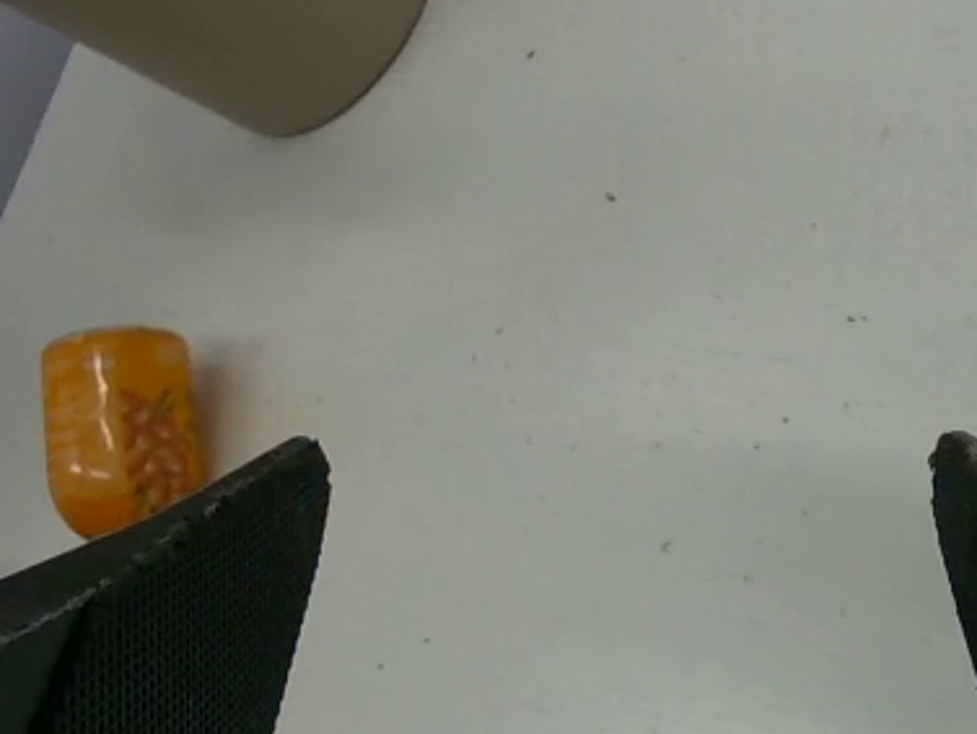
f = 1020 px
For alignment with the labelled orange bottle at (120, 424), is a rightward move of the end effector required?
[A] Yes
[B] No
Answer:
[B]
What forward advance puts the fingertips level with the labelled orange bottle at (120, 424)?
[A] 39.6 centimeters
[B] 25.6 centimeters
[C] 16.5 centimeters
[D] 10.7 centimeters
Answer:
[C]
